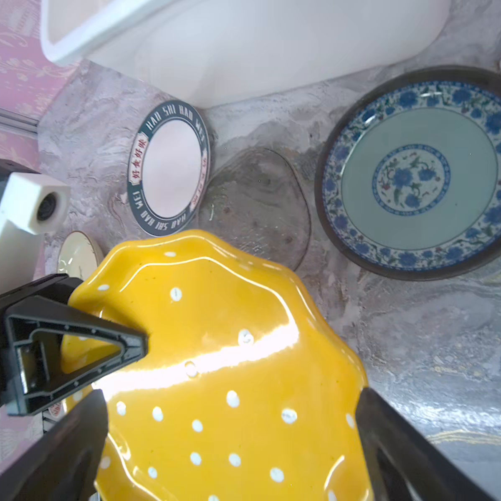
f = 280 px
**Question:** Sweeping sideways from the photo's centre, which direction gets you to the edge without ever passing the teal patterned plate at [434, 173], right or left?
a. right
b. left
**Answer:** b. left

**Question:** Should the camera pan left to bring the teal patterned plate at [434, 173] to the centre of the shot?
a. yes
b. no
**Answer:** b. no

